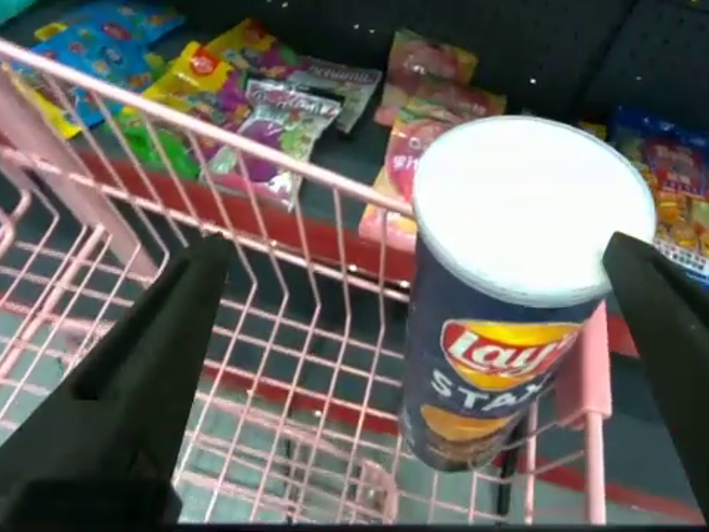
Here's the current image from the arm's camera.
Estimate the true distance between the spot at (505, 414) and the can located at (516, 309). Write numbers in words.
eight centimetres

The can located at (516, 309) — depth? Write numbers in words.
thirteen centimetres

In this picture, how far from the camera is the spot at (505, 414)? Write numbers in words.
nineteen centimetres

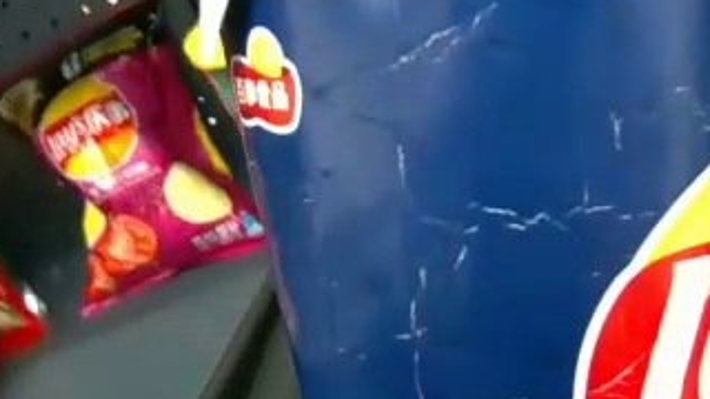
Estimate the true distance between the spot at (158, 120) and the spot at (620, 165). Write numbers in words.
fifty-six centimetres

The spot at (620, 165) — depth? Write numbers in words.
five centimetres

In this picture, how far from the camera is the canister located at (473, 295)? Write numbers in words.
five centimetres

